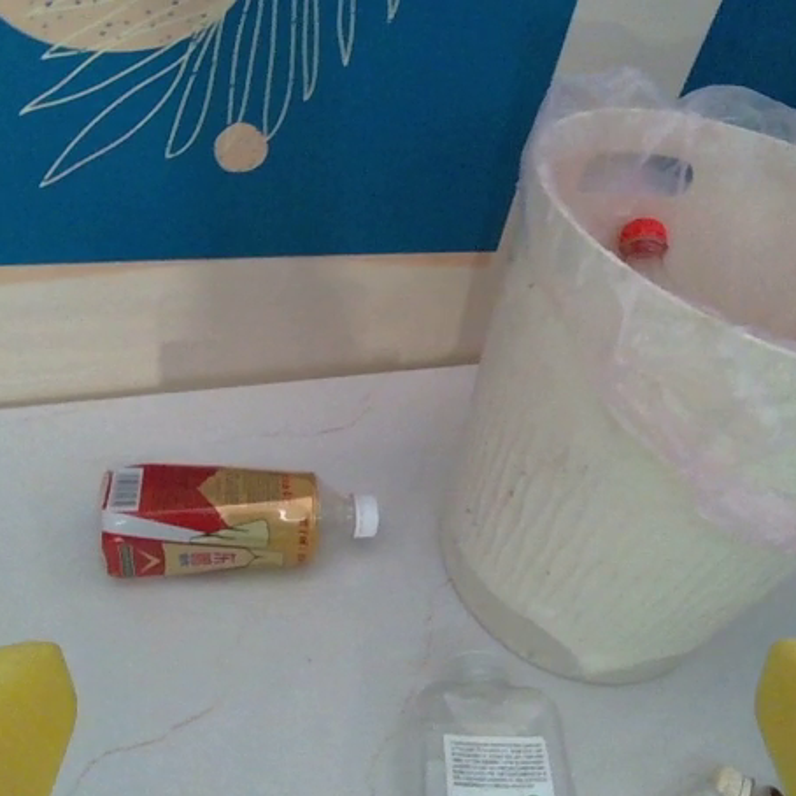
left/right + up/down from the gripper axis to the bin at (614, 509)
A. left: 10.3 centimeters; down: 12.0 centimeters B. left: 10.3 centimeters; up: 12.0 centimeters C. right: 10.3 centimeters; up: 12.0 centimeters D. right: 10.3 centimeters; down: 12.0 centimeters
D
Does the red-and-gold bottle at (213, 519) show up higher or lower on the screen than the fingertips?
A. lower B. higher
B
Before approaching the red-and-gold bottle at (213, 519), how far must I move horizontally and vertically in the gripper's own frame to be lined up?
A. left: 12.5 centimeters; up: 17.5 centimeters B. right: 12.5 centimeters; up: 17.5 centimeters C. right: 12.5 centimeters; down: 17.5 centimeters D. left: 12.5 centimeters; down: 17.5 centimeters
D
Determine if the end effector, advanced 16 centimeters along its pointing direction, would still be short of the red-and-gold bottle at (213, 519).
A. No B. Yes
B
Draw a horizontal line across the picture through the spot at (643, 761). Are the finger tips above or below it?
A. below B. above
B
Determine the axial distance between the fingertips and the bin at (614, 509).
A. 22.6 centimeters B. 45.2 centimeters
A
